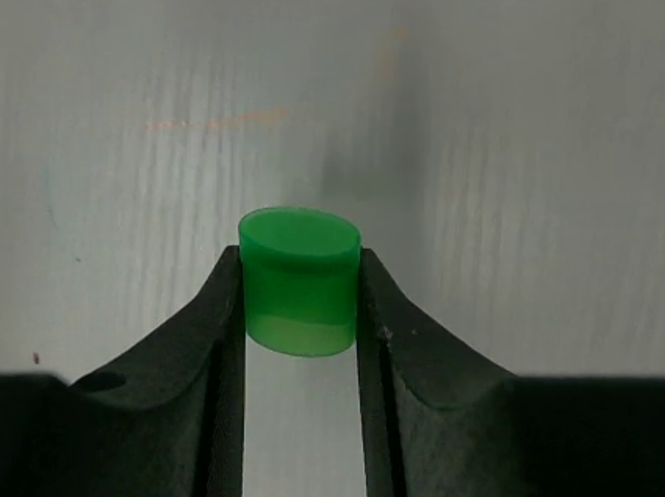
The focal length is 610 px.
### Quick one: depth of the green cap?
about 13.0 cm

